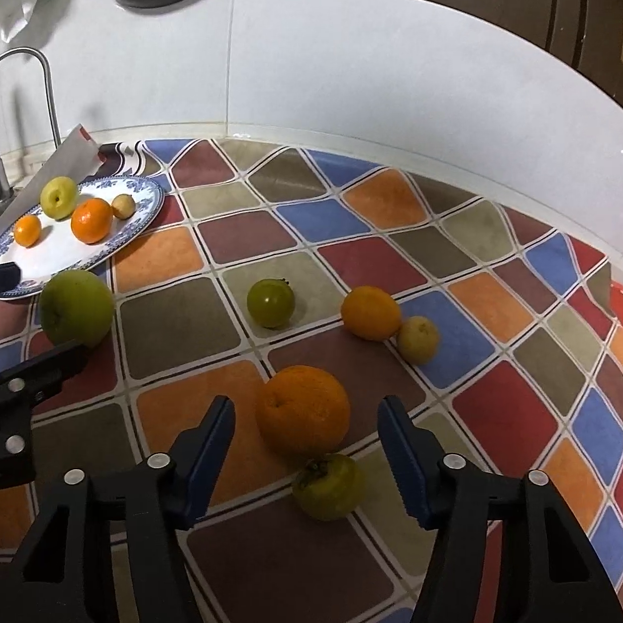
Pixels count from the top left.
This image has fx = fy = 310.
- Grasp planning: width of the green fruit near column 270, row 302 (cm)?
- Roughly 2.8 cm.
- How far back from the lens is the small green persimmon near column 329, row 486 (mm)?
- Roughly 103 mm.
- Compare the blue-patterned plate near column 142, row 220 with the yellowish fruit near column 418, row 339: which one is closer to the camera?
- The yellowish fruit.
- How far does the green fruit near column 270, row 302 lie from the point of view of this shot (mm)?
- Roughly 170 mm.
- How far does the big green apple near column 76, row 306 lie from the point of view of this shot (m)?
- Roughly 0.129 m.
